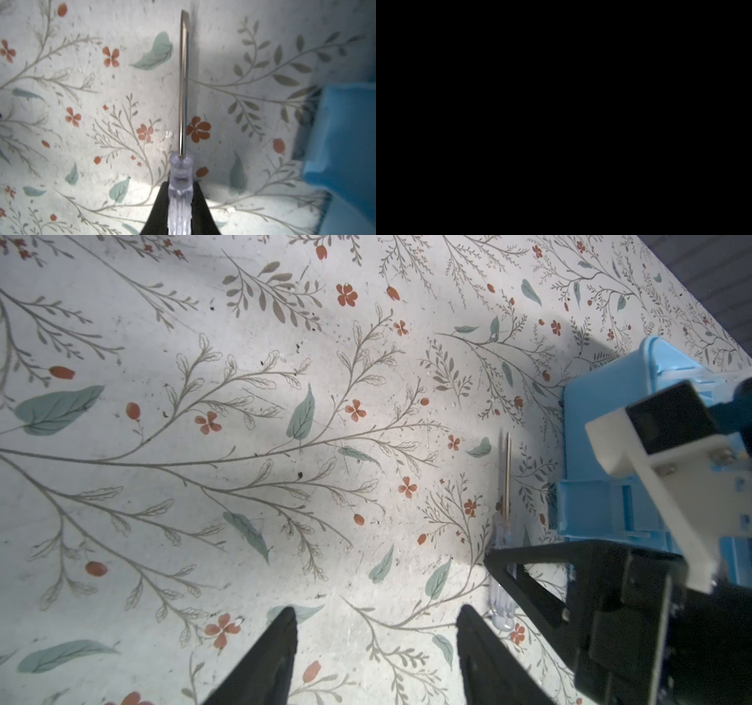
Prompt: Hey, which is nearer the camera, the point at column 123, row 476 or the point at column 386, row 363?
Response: the point at column 123, row 476

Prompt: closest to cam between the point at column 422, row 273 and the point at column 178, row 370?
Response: the point at column 178, row 370

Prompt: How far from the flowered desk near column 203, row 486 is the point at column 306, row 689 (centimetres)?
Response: roughly 12.0 centimeters

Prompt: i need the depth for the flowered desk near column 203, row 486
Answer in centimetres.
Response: roughly 14.2 centimeters

